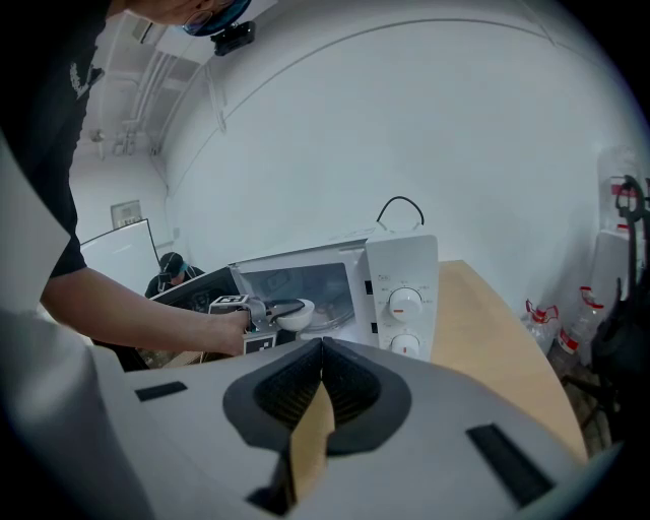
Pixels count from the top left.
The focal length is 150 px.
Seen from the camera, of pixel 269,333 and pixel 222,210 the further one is pixel 222,210.
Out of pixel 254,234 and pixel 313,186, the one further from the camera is pixel 254,234.
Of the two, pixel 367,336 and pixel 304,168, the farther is pixel 304,168.
